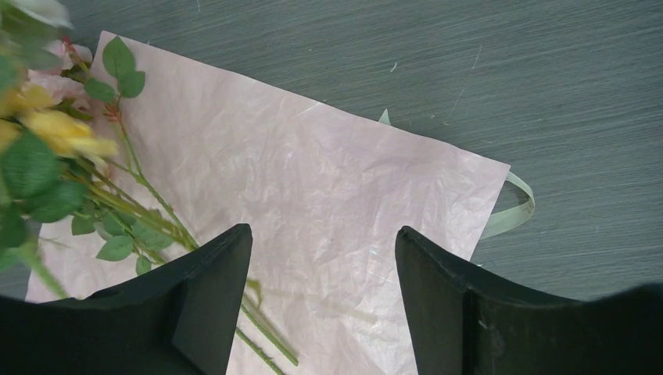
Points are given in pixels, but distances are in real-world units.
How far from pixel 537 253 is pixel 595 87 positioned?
0.620 ft

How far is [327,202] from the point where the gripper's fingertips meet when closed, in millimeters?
251

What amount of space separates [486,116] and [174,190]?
38.6cm

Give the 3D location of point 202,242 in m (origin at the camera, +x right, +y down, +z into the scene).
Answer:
(-0.159, 0.065, 0.428)

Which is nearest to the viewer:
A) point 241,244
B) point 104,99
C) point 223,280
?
point 223,280

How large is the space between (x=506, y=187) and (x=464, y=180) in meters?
0.05

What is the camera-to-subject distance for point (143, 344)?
0.06 m

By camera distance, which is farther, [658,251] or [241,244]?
[658,251]

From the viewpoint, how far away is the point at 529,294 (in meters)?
0.08

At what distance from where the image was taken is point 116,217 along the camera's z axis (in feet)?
1.40

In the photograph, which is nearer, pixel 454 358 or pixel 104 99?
pixel 454 358

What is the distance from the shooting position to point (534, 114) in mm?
369

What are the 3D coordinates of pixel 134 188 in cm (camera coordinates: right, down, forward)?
(-25.2, -0.4, 44.0)

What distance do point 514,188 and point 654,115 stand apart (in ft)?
0.52

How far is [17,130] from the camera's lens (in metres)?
0.24

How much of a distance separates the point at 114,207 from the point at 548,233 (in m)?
0.52

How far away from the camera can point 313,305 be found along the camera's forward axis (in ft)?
1.34

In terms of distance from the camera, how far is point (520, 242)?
1.227 ft

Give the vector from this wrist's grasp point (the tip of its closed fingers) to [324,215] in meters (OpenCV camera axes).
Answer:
(0.000, 0.010, 0.252)

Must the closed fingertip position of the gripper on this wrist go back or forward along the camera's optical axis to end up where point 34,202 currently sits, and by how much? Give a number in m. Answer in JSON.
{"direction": "forward", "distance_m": 0.096}

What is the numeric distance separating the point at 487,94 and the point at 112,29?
0.48 meters

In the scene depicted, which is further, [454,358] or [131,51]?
[131,51]

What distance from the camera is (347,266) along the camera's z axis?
40.0 centimetres

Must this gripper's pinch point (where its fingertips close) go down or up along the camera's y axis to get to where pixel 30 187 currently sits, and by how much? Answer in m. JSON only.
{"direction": "up", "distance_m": 0.021}

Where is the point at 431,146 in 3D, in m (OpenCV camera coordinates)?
(0.116, -0.050, 0.375)

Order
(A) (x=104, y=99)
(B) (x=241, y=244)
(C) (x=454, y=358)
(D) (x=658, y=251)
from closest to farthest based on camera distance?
(C) (x=454, y=358), (B) (x=241, y=244), (D) (x=658, y=251), (A) (x=104, y=99)

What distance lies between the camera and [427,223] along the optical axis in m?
0.37
